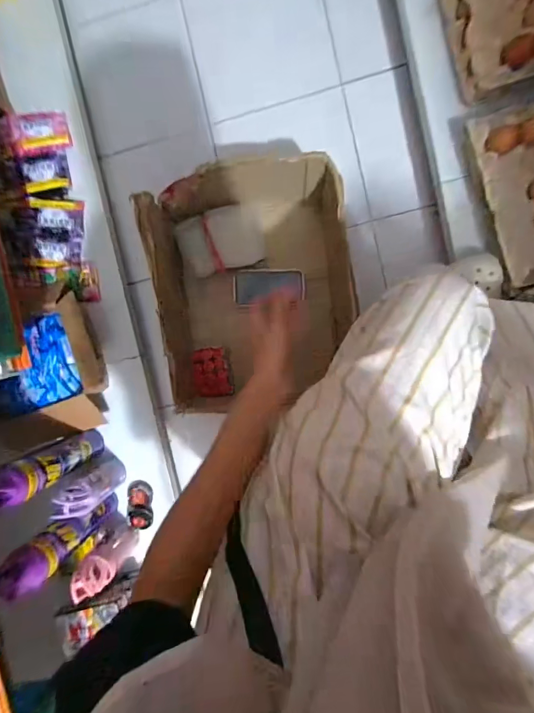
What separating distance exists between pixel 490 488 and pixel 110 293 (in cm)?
72.5

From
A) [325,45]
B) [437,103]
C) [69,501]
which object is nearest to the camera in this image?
[69,501]

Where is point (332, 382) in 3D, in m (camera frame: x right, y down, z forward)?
(0.069, 0.028, 0.407)

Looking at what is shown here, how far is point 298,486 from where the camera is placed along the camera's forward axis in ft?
1.24

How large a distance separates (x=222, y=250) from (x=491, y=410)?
562 millimetres

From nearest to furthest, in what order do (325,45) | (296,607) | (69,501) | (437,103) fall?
(296,607)
(69,501)
(437,103)
(325,45)

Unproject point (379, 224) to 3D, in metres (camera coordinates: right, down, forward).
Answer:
(0.239, -0.282, 0.831)

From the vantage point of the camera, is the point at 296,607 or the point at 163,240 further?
the point at 163,240

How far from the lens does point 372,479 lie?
363mm

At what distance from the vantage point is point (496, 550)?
0.40 metres

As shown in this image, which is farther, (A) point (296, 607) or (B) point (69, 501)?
(B) point (69, 501)

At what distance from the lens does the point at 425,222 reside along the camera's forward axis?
2.676 ft

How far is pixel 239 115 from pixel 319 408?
75.4cm

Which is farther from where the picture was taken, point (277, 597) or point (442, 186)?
point (442, 186)

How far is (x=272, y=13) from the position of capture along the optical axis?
0.83 metres

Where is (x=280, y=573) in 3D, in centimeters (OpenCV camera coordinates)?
(1.2, 20.7, 36.1)

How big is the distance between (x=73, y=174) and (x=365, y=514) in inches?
32.38

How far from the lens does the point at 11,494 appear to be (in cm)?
54.3

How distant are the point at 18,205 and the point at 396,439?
81.3 cm

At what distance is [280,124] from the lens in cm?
86.0

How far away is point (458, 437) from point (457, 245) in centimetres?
47.0

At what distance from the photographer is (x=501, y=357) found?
1.878 feet

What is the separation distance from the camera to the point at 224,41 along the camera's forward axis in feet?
2.74
